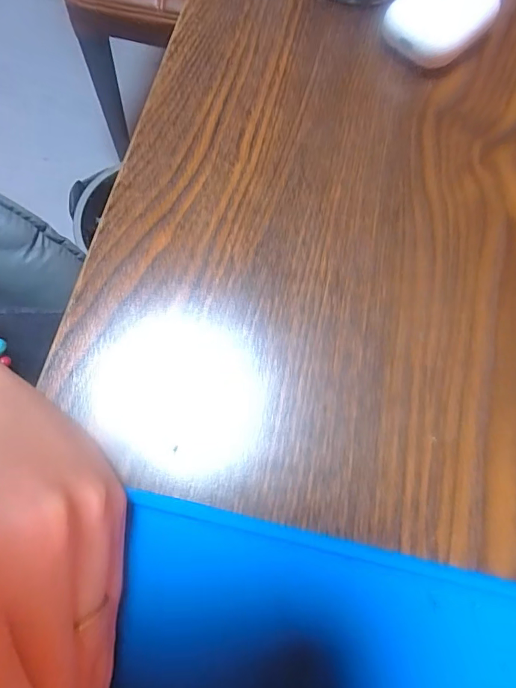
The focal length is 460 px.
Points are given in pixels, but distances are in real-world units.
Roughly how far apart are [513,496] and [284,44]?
0.247m

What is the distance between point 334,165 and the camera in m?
0.225

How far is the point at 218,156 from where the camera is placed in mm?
222

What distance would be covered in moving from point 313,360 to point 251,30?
0.190 meters

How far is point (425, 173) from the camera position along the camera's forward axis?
226 millimetres

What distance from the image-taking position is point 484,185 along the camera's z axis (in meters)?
0.226

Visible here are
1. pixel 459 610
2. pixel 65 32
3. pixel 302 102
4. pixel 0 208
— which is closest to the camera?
pixel 459 610

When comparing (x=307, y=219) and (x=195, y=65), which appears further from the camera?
(x=195, y=65)

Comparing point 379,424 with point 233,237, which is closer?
point 379,424

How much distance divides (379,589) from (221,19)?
0.945 ft

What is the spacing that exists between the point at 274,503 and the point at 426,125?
197 millimetres

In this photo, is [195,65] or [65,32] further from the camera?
[65,32]

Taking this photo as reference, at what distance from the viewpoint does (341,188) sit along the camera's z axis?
22.1cm

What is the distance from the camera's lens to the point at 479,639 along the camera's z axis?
16.6cm

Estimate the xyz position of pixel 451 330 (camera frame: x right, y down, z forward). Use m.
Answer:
(0.084, -0.006, 0.203)

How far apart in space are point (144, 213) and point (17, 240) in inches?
11.95

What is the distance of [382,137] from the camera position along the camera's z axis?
0.231 meters

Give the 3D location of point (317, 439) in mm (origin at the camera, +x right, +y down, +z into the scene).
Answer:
(24, 38, 185)

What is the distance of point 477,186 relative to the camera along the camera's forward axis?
0.226 m

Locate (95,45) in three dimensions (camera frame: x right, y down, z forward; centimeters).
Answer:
(-28.2, -51.7, 76.6)

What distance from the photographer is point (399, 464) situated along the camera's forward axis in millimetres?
184

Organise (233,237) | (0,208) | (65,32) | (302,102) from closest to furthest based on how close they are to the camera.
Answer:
1. (233,237)
2. (302,102)
3. (0,208)
4. (65,32)

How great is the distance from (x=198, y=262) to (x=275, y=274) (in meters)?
0.035
